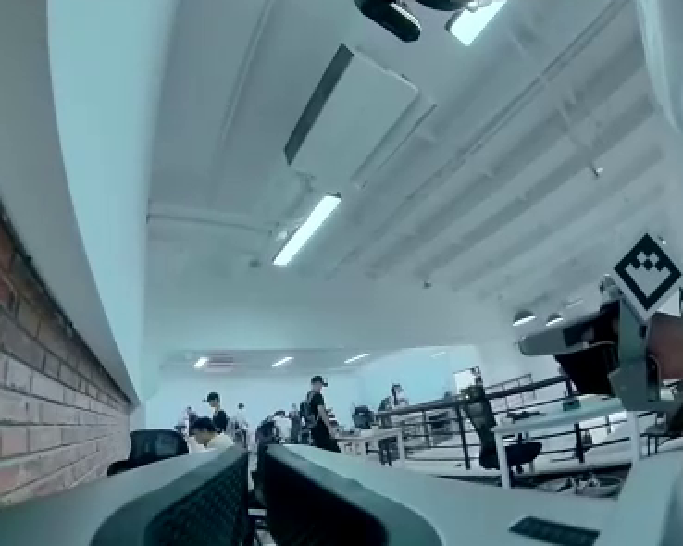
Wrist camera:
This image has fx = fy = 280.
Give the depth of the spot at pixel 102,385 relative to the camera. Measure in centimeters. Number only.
91.6

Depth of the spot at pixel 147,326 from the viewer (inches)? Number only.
101.8

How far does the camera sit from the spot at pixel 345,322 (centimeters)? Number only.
417.6

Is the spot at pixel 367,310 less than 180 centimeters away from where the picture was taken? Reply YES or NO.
NO

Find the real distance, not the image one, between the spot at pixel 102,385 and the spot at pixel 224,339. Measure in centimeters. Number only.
220.3

